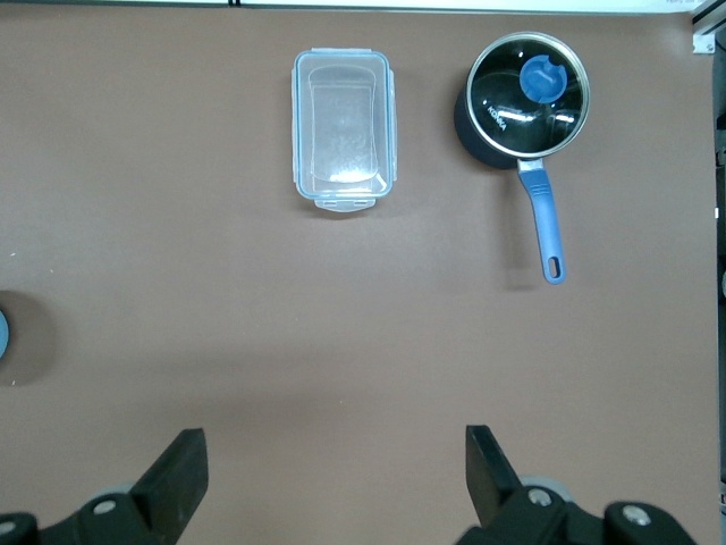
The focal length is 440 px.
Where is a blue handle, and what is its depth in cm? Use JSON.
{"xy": [543, 78], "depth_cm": 59.3}
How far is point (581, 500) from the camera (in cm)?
67.4
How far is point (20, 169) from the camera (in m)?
0.63
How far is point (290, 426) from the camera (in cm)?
65.1
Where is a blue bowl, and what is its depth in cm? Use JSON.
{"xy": [3, 338], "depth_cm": 61.2}
